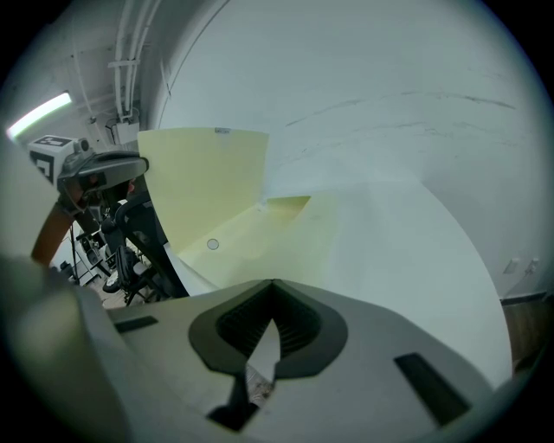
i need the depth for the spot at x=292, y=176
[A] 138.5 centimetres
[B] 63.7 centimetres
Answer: B
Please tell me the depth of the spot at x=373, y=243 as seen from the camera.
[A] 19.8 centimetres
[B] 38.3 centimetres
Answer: A
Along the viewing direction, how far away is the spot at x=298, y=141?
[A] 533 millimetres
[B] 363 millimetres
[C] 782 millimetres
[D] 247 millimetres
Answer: A
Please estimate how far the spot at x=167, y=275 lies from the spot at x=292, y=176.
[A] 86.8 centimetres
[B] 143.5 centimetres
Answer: A
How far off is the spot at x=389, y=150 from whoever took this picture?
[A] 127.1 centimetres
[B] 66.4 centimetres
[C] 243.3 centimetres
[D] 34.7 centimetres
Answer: D
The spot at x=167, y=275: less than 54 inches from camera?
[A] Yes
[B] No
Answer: A
